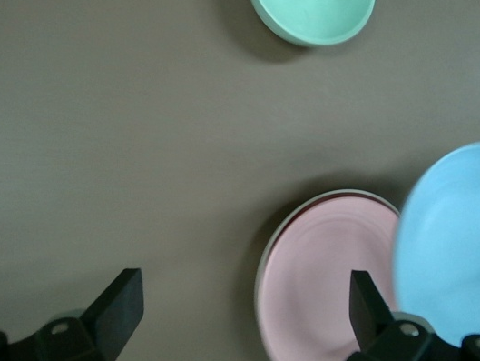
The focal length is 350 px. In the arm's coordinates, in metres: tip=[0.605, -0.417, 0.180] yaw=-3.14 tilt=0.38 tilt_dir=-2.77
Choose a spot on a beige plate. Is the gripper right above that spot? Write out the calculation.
Beige plate: at (263, 265)
Going straight down, the gripper lands at: (190, 231)
Gap right in the image ≈ 0.065 m
Gap up in the image ≈ -0.033 m
Image right, in the arm's axes = (cos(yaw), sin(yaw)) = (cos(-3.14), sin(-3.14)) = (-1.000, -0.002)
Image up, in the arm's axes = (-sin(yaw), cos(yaw)) = (0.002, -1.000)
Move = gap right × image right + gap up × image up = 0.065 × (-1.000, -0.002) + (-0.033) × (0.002, -1.000) = (-0.065, 0.033) m
Target = tip + move = (0.605, -0.417) + (-0.065, 0.033) = (0.540, -0.384) m
Length of the move = √((-0.065)² + 0.033²) = 0.073 m
Lined up (within 0.02 m)? 0.073 ≥ 0.02, so no
